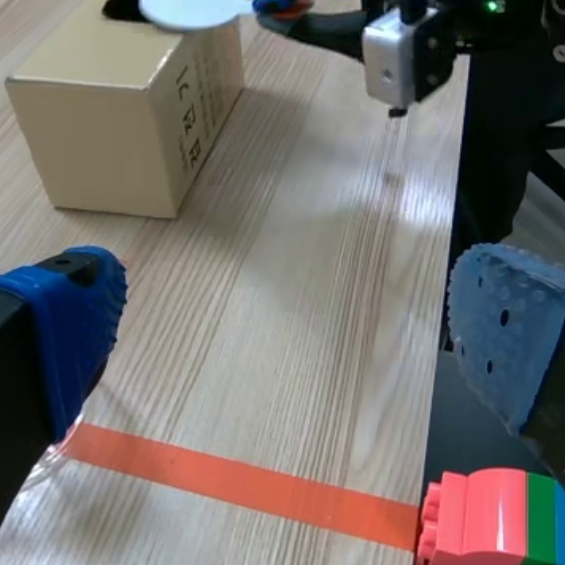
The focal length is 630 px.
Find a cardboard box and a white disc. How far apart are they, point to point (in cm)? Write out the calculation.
Cardboard box: pixel (122, 105), depth ≈ 37.1 cm
White disc: pixel (178, 2), depth ≈ 40.8 cm
Offset across the image ≈ 8.2 cm
Depth offset = 40.8 - 37.1 = 3.7 cm
Distance = sqrt(offset across the image^2 + depth offset^2) = sqrt(8.2^2 + 3.7^2) = 9.0 cm
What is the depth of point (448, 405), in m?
0.31
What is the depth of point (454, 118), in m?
0.48
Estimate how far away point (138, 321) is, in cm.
37.0
